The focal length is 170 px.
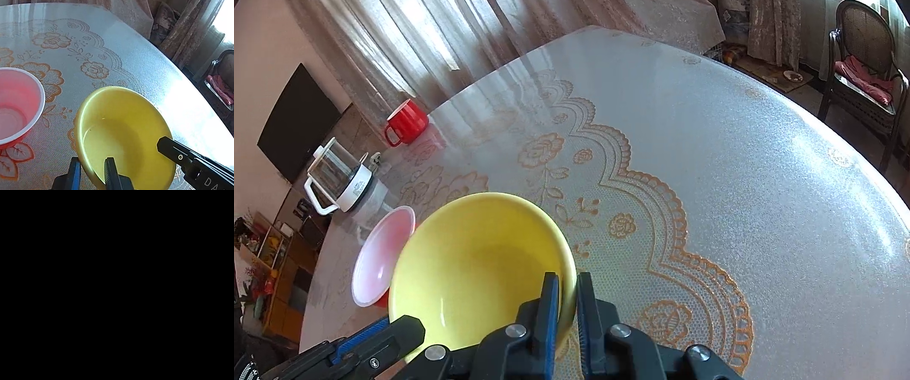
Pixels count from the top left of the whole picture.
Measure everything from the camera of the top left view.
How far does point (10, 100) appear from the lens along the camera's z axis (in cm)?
19.4

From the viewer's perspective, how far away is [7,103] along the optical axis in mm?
194

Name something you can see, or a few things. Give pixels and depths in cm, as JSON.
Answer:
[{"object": "tabletop", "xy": [120, 48], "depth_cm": 43.5}, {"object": "yellow bowl", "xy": [125, 135], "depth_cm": 19.3}]

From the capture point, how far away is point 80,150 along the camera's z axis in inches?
4.65

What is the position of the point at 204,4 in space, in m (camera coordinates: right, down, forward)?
(1.161, -1.192, 1.709)

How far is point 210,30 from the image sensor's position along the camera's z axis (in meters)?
1.84

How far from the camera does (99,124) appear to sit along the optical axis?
184 millimetres

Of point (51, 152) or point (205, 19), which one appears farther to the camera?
point (205, 19)

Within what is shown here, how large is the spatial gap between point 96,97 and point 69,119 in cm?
8.4

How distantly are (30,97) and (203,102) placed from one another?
40.6cm

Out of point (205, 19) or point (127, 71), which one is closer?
point (127, 71)

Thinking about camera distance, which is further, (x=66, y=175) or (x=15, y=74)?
(x=15, y=74)

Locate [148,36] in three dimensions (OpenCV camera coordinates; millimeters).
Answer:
(419, -751, 2043)

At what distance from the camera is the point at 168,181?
15.1 centimetres

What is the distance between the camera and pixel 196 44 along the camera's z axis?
6.562ft

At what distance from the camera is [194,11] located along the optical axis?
1834 millimetres

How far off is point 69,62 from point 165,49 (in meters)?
2.15

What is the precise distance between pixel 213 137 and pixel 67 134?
0.31 m
